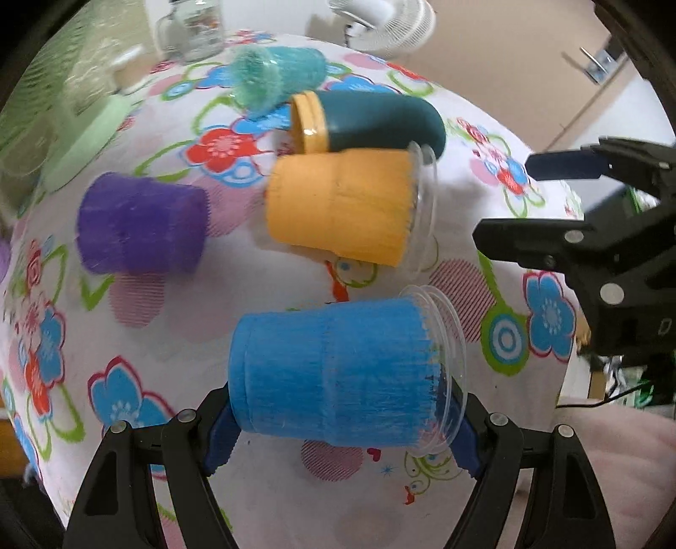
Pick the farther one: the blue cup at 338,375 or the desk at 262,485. desk
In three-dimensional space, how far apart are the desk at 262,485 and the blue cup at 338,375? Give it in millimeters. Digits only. 112
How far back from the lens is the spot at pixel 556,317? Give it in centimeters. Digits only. 17.9
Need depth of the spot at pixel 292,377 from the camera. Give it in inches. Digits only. 3.2
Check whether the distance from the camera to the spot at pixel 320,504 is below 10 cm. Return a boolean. False
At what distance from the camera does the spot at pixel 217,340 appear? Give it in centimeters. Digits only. 14.4
